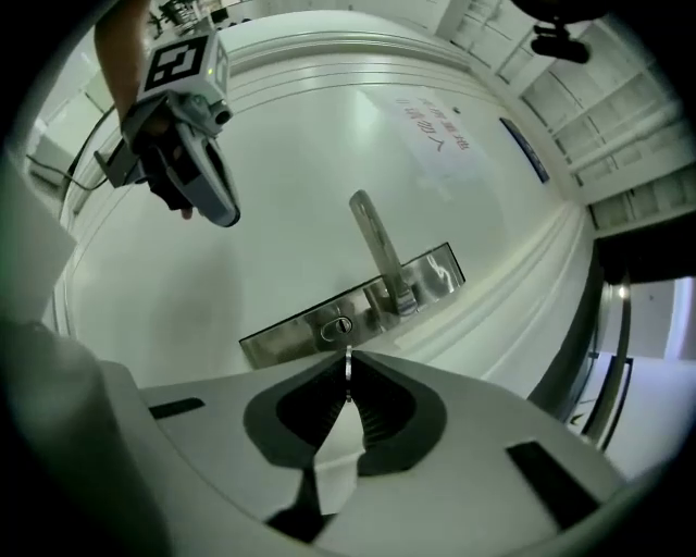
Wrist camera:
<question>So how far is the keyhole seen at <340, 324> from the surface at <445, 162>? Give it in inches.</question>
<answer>It comes to 13.6 in.</answer>
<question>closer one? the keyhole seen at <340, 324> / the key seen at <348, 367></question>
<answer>Looks like the key.</answer>
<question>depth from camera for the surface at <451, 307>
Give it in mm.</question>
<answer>It's 214 mm away.</answer>
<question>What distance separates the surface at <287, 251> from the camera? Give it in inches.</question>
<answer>About 8.4 in from the camera.</answer>
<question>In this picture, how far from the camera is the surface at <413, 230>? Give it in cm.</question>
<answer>The depth is 23.4 cm.</answer>
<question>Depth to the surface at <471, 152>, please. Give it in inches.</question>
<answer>The depth is 10.4 in.</answer>
